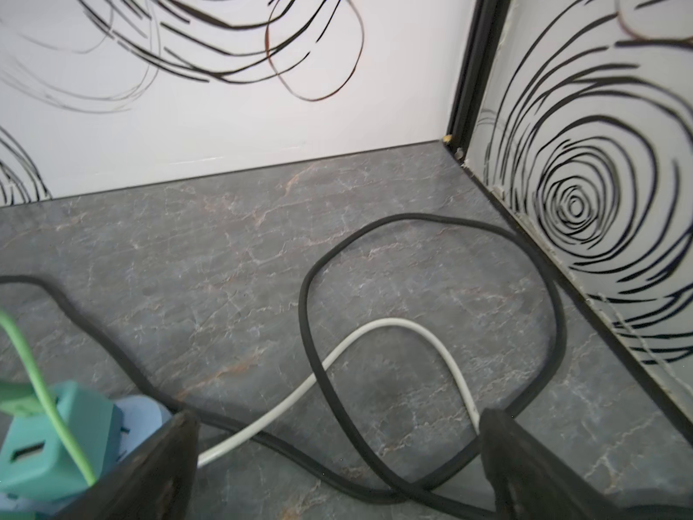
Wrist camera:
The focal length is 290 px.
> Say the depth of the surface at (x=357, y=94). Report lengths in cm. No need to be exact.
41 centimetres
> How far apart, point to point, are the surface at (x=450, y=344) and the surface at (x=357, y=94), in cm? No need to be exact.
34 centimetres
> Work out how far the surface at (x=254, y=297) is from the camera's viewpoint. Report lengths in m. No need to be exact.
0.27 metres
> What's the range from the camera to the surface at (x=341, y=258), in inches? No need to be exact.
12 inches
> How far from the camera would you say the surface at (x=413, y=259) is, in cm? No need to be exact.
29 centimetres
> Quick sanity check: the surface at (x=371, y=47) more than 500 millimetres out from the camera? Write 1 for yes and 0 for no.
0
